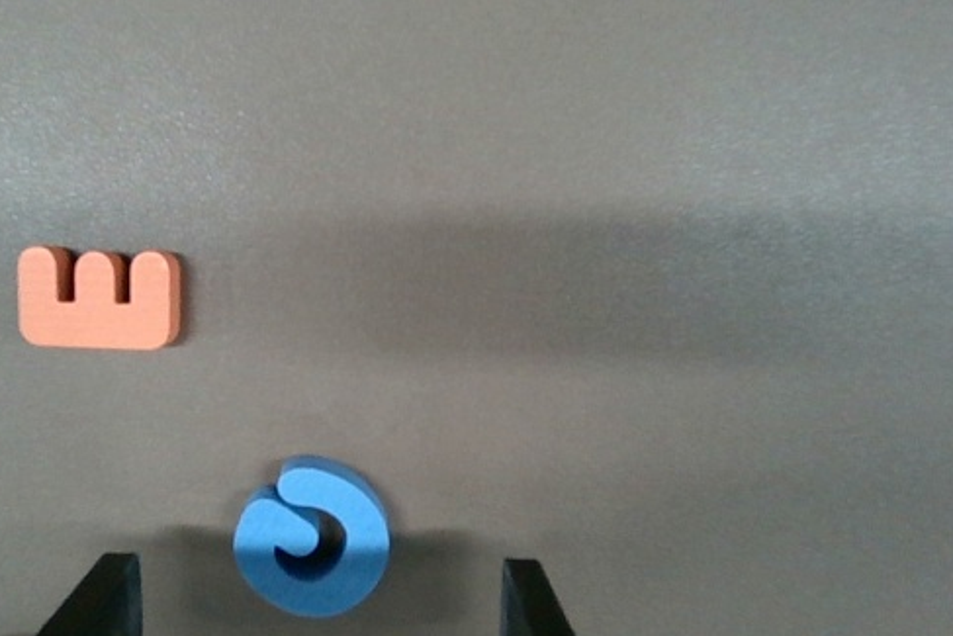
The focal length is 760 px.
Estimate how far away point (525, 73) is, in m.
0.154
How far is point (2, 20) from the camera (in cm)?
15.5
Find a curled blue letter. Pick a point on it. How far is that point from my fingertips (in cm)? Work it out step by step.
Where the fingertips would meet: pixel (320, 606), depth ~ 16.4 cm
Curled blue letter: pixel (308, 576), depth ~ 16.1 cm
Ahead = object depth - fingertip depth = 16.1 - 16.4 = -0.3 cm
Right of the fingertips ~ -0.2 cm
Down from the fingertips ~ -0.8 cm
Straight-line distance = sqrt(ahead**2 + right**2 + down**2) = sqrt((-0.3)**2 + (-0.2)**2 + (-0.8)**2) = 0.9 cm
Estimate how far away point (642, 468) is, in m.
0.163
